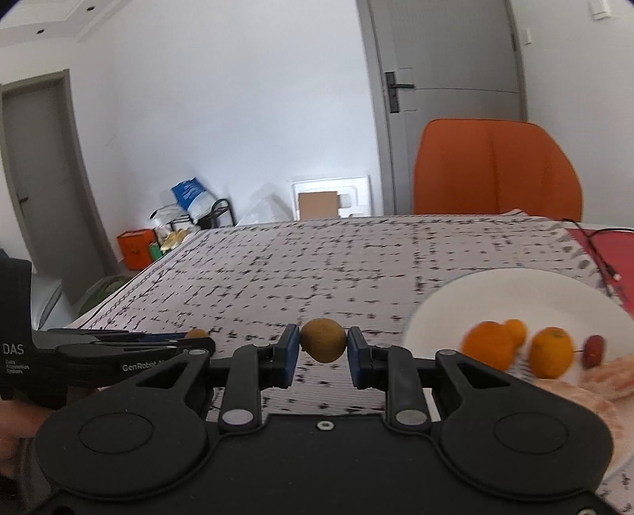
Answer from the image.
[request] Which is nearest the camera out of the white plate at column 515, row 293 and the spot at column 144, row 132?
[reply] The white plate at column 515, row 293 is closer.
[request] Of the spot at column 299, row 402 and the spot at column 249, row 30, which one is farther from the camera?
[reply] It's the spot at column 249, row 30.
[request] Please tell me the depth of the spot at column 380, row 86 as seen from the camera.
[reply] That's 1.37 m.
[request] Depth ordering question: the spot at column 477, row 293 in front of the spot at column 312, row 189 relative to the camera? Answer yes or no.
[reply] yes
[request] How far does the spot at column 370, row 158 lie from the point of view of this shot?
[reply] Maybe 1.59 m.
